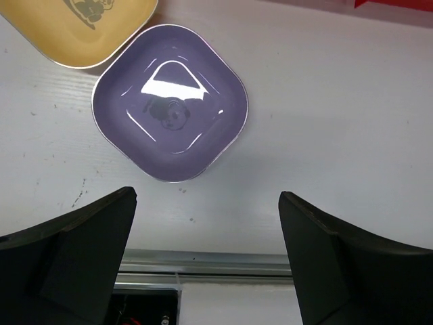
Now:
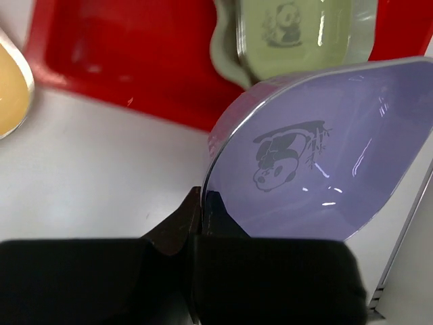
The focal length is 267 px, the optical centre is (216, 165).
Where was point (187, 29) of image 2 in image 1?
out of view
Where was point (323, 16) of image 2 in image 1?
out of view
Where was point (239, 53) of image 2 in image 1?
out of view
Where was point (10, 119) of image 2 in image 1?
[147, 10]
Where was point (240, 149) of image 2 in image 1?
out of view
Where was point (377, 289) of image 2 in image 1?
out of view
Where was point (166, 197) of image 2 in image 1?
[288, 91]
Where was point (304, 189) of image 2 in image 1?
out of view
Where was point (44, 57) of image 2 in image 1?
out of view
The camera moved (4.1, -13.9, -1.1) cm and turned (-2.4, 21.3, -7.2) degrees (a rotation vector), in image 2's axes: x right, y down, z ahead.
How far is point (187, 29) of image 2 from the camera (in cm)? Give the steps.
In image 1: out of view, so can't triangulate
Estimated depth ≈ 29.2 cm
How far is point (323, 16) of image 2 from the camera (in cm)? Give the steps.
In image 1: out of view, so can't triangulate
Estimated depth ≈ 31.9 cm
